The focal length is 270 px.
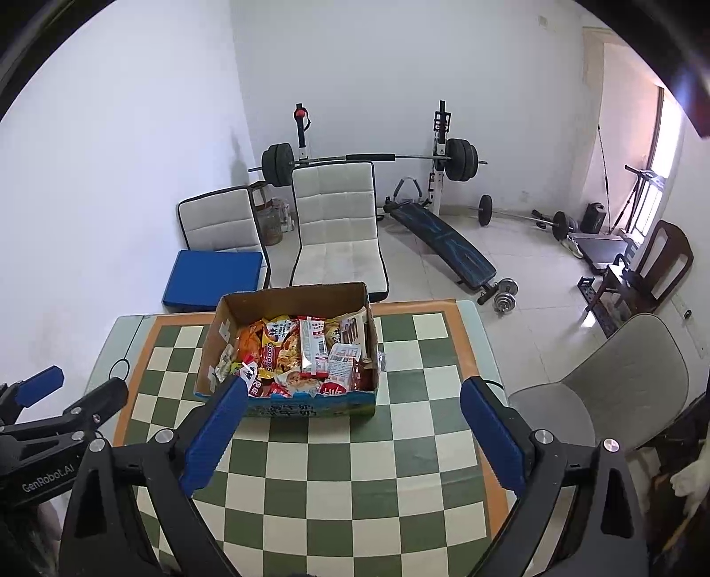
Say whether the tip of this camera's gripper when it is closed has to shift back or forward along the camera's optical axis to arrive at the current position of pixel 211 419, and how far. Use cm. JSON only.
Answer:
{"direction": "back", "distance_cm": 4.3}

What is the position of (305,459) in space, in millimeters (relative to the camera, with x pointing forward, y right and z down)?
(432, -83, 283)

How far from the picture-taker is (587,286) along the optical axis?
1.659m

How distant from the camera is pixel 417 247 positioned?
6.672 feet

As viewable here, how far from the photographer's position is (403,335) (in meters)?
0.614

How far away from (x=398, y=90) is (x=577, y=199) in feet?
7.395

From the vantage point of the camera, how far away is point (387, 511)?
0.361 metres

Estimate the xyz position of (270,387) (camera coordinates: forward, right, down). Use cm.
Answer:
(49.2, -15.5, 16.2)

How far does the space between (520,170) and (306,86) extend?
201.6 cm

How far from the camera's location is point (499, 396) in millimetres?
491

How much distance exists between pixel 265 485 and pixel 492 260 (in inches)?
81.97

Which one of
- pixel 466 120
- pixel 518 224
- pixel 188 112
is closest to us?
pixel 188 112

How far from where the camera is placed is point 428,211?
202.4 cm

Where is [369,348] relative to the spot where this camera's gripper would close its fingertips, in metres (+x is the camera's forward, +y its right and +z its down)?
(0.373, 0.031, 0.048)

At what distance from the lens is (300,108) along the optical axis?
4.849ft

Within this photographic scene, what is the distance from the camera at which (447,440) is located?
444 millimetres

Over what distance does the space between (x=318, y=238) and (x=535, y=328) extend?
1.431 m

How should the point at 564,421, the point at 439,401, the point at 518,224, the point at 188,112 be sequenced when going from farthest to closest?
the point at 518,224 > the point at 188,112 > the point at 564,421 > the point at 439,401

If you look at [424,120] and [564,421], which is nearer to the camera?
[564,421]

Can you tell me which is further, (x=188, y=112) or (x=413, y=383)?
(x=188, y=112)

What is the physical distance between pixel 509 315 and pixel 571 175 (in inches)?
75.56

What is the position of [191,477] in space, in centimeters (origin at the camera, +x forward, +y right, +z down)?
(6.4, -5.2, 5.7)

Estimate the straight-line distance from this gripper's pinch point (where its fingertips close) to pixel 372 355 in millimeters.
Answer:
363

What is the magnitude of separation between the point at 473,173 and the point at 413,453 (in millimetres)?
1803

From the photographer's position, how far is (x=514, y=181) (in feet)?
6.902

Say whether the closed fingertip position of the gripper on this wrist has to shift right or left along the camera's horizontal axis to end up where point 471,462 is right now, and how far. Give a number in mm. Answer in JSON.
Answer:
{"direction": "right", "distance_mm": 219}

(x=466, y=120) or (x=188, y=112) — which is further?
(x=466, y=120)
